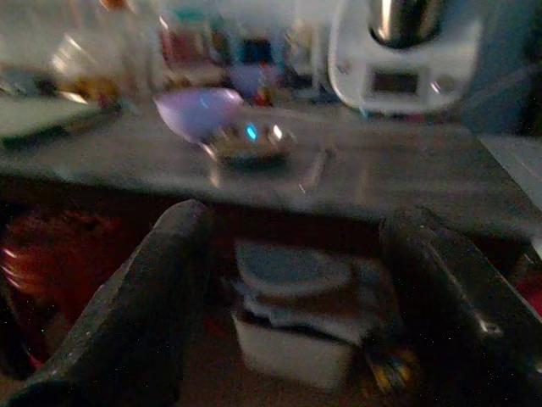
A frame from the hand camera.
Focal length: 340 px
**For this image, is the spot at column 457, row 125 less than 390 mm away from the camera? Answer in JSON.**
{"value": false}

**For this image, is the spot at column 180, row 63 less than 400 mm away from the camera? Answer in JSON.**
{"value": false}

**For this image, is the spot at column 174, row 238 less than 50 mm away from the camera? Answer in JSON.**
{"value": false}

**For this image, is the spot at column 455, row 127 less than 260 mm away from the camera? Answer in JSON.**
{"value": false}

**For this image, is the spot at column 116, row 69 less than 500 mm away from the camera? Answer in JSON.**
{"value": false}

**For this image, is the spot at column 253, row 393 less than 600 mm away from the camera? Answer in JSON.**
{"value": false}

